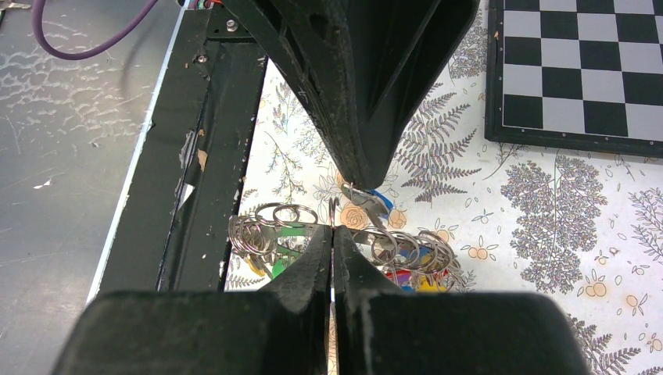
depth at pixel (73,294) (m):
0.323
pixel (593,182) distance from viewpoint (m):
0.308
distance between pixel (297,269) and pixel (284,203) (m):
0.242
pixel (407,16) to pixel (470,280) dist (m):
0.248
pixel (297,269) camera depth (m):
0.095
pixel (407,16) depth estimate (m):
0.105
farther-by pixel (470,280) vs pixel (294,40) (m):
0.193
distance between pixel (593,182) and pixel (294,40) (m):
0.329
